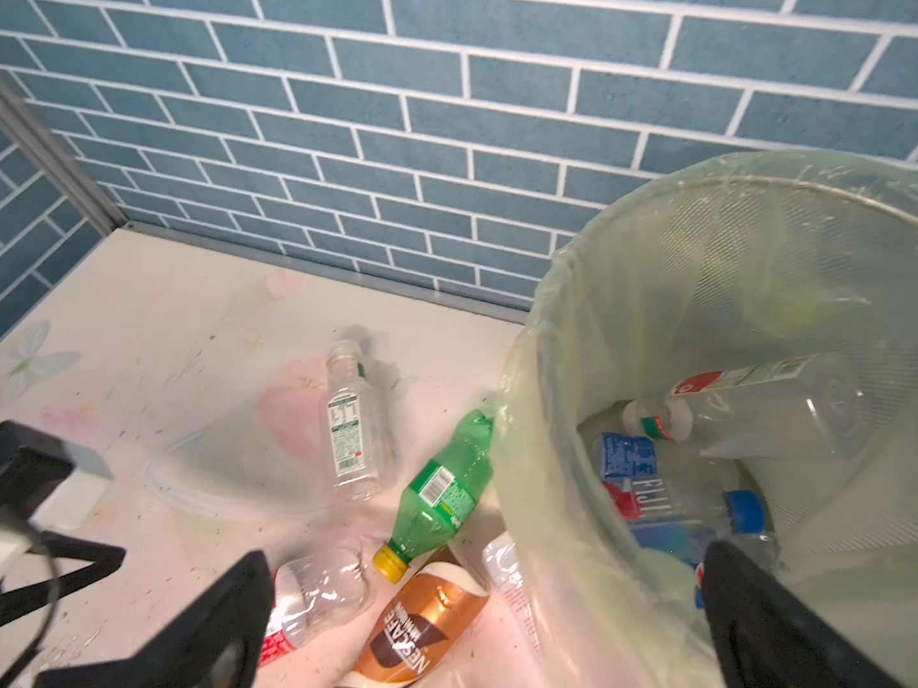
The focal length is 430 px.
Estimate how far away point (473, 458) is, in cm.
41.4
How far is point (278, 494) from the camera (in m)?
0.454
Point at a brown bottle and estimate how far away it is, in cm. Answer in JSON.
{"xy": [439, 600], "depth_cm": 34.5}
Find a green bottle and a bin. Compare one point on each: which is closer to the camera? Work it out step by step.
Green bottle: at (443, 493), depth ≈ 39.2 cm
Bin: at (769, 255), depth ≈ 30.4 cm
Depths: 30.4 < 39.2
Answer: bin
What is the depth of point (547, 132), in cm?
38.8
